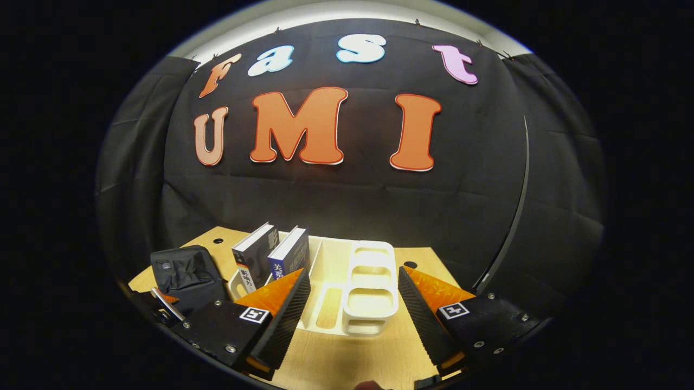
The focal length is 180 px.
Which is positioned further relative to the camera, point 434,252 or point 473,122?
point 434,252

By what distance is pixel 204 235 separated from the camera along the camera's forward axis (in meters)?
0.63

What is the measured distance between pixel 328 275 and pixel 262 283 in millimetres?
203

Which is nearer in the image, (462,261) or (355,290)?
(355,290)

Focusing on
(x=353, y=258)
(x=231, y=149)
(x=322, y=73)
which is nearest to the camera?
(x=353, y=258)

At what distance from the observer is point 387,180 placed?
54.9 cm

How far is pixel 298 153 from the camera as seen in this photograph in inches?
21.22

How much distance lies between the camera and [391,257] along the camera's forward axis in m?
0.35

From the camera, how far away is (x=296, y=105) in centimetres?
47.3

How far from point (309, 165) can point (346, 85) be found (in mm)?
327

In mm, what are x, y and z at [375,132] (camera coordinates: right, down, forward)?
(83, -235, 490)

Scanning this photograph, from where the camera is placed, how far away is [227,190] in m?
0.64

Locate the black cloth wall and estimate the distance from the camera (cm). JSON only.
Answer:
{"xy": [347, 195], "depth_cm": 58.6}

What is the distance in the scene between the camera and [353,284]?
27.3 centimetres

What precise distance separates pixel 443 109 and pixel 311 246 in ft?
2.07

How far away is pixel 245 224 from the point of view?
0.70 meters

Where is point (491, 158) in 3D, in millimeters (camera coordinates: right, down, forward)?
(541, -178, 472)

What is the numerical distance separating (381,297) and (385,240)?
40.8 centimetres
